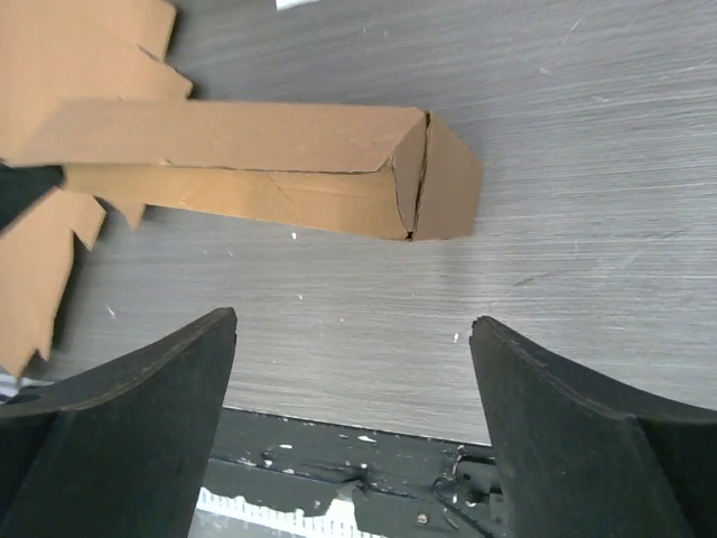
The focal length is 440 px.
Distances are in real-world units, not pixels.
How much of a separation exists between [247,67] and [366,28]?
0.433 ft

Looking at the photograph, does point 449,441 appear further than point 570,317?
Yes

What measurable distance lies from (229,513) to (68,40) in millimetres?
598

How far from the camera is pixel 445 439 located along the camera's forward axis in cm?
40.4

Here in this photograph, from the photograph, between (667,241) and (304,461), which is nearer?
(667,241)

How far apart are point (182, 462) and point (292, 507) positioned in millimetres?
416

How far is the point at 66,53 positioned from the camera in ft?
1.759

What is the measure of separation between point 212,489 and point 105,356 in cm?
21.4

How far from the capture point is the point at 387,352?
417 millimetres

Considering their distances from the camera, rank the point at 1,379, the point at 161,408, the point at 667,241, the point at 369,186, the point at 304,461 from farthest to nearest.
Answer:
the point at 1,379 > the point at 304,461 > the point at 667,241 > the point at 369,186 > the point at 161,408

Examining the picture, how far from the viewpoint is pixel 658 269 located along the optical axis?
0.332 m

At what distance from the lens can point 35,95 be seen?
1.846ft

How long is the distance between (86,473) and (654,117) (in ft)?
1.298

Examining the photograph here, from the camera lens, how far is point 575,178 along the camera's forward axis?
13.68 inches

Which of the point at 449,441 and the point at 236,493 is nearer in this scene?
the point at 449,441

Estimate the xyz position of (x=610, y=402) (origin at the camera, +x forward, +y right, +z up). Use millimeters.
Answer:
(75, 43, -23)

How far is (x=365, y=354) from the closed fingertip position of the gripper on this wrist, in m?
0.283

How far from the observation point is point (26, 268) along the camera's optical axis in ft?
1.944

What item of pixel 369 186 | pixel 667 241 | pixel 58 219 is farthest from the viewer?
pixel 58 219

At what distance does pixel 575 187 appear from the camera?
0.348 meters

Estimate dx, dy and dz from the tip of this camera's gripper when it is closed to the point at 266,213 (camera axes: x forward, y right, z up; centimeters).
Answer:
(8.0, -4.7, 4.7)

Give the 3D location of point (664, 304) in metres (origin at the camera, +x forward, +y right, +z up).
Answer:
(0.332, 0.233, -0.027)

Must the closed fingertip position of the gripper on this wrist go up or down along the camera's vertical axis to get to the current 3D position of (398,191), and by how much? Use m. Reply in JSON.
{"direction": "up", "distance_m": 0.051}

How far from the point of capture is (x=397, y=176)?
18.4 centimetres

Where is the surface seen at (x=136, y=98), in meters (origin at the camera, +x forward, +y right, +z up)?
(0.503, -0.259, 0.197)

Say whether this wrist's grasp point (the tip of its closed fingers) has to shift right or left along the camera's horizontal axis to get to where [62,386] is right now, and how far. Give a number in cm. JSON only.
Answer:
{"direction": "left", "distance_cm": 5.4}

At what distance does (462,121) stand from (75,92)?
1.565ft
